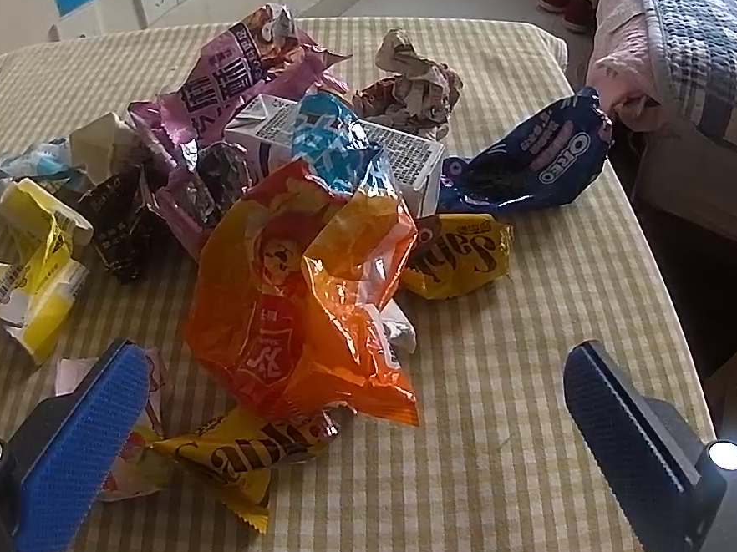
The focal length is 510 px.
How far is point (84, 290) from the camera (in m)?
0.25
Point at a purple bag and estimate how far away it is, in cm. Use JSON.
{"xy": [221, 93], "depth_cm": 28.4}
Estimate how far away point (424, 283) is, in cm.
22.9
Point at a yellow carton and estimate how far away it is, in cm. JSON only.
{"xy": [34, 277], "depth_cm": 20.5}
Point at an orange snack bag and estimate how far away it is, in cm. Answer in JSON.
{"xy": [296, 310], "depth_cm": 17.2}
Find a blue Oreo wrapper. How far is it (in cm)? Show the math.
Location: (531, 159)
Opposite edges: (508, 133), (549, 209)
Apparent size = √((549 - 508)² + (209 - 133)²) = 86 px
Actual size ≈ 5.1 cm
Depth = focal length · actual size / apparent size = 510 · 5.1 / 86 = 30.2 cm
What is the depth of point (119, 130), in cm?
27.3
